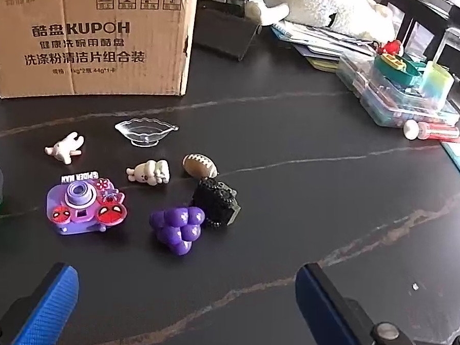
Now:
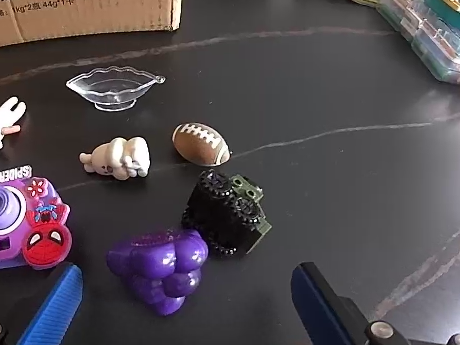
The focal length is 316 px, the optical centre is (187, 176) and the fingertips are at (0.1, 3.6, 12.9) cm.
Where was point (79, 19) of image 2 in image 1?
[118, 83]
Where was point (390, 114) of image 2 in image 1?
[335, 150]
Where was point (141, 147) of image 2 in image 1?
[165, 166]
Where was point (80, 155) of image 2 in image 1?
[127, 170]
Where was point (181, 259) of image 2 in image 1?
[191, 216]
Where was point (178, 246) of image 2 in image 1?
[189, 209]
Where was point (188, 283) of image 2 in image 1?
[194, 233]
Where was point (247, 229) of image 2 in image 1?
[226, 206]
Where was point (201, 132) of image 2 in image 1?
[200, 158]
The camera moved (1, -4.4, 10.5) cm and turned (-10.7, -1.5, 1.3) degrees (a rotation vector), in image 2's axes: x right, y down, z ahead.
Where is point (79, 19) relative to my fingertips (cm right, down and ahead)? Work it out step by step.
Match in image 1: (118, 83)
Lens distortion: too large to triangulate
Estimated depth ≈ 21.2 cm
Right of the camera ≈ -8.3 cm
Down from the camera ≈ -12.1 cm
From the fingertips = (right, down, depth) − fingertips = (-8.3, -12.1, 21.2) − (0.1, 3.6, 12.9) = (-8.4, -15.7, 8.3) cm
Between the fingers? no
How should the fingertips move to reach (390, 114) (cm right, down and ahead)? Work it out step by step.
Match in image 1: (335, 150)
Lens distortion: too large to triangulate
Estimated depth ≈ 20.4 cm
Right of the camera ≈ 15.7 cm
Down from the camera ≈ -4.8 cm
From the fingertips = (right, down, depth) − fingertips = (15.7, -4.8, 20.4) − (0.1, 3.6, 12.9) = (15.6, -8.4, 7.5) cm
Between the fingers? no
